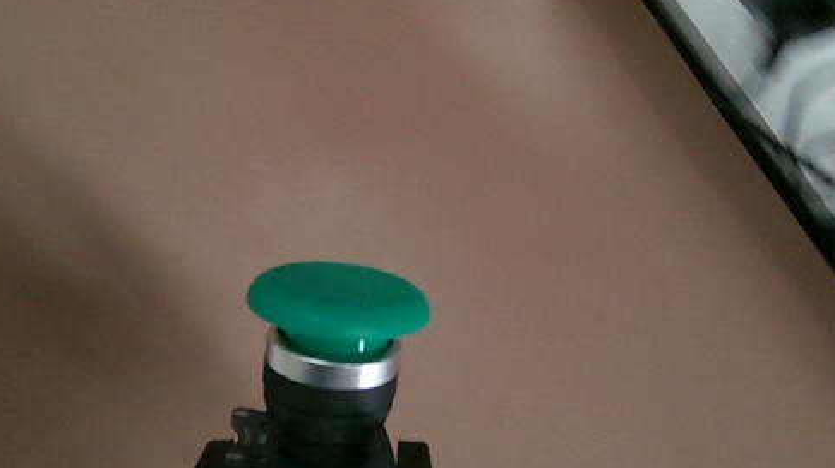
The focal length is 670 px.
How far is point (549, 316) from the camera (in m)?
0.428
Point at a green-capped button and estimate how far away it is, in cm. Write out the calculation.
Position in the image: (338, 311)
Opposite edges: (250, 303), (427, 320)
Size in pixels = √((427 - 250)² + (320 - 303)²) = 178 px
Actual size ≈ 3.7 cm
Distance = focal length × actual size / size in pixels = 670 × 3.7 / 178 = 13.9 cm
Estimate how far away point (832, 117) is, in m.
0.484
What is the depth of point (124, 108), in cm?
36.4
